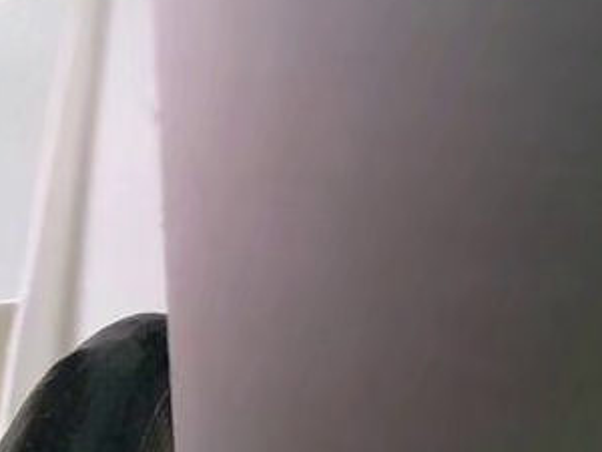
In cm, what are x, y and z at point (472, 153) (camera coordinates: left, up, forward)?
(-1.0, 0.4, 4.6)

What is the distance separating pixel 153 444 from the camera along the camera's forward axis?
6.6 centimetres

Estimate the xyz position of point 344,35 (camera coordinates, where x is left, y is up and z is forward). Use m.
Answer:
(-0.002, 0.011, 0.045)

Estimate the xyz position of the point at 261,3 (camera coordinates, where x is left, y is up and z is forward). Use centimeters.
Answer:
(0.2, 1.3, 4.7)

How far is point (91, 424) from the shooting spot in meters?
0.065

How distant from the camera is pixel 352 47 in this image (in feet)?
0.149

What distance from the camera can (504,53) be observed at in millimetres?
44

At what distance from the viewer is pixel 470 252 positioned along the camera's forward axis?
0.048 metres

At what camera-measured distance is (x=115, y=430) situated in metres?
0.065

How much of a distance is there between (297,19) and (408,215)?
0.013 metres

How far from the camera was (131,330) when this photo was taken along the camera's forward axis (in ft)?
0.250

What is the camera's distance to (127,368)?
0.231 feet

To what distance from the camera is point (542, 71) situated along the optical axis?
0.044 metres
